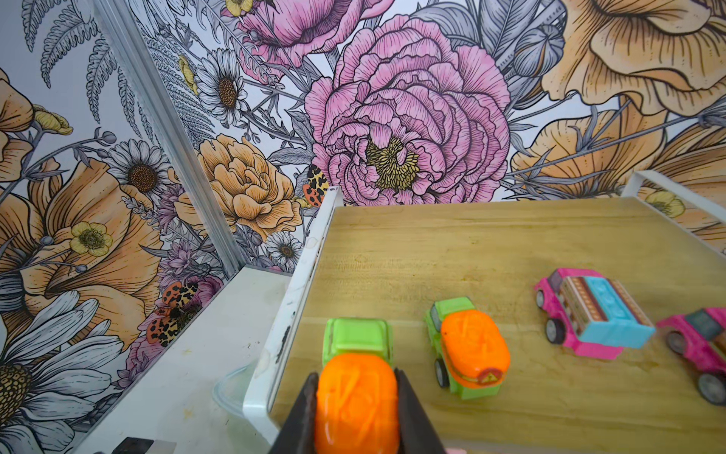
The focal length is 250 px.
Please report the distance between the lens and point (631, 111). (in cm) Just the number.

30.9

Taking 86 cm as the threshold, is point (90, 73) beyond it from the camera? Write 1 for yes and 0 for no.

0

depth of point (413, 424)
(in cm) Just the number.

6.6

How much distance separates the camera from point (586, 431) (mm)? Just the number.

112

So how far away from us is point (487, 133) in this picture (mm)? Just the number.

375

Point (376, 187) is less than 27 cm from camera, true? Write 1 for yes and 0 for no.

0

